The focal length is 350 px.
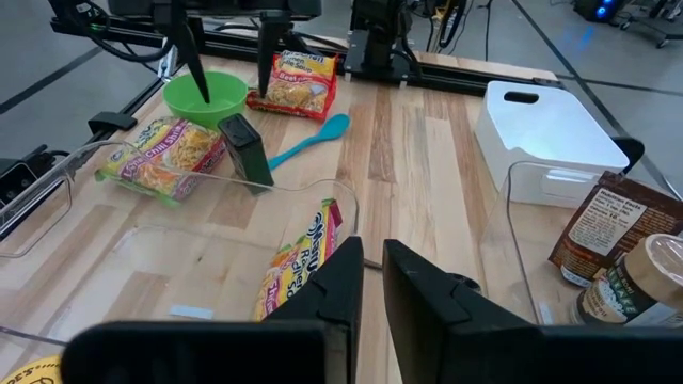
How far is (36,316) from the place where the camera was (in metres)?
0.303

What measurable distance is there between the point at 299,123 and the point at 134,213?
0.269 m

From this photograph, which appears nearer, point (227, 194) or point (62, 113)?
point (227, 194)

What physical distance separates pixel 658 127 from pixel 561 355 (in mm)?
3481

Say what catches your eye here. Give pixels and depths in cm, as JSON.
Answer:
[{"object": "blue spoon", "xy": [311, 140], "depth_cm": 51.4}]

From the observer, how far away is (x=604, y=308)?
1.009ft

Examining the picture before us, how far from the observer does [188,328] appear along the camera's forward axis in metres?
0.034

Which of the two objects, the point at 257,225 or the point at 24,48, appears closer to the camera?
the point at 257,225

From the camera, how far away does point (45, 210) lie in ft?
1.258

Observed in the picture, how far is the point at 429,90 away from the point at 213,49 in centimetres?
43.3

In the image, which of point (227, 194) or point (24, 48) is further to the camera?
point (24, 48)

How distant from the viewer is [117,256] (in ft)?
1.155

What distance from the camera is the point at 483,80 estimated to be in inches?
27.62

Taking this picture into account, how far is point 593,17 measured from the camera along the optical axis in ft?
13.885

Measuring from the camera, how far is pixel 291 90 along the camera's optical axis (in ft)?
1.797

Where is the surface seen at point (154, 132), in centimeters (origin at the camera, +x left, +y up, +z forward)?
(23.3, 7.6, 43.1)

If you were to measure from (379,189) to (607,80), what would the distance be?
11.998 ft

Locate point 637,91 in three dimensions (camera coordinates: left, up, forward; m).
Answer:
(-2.576, 0.890, 2.988)
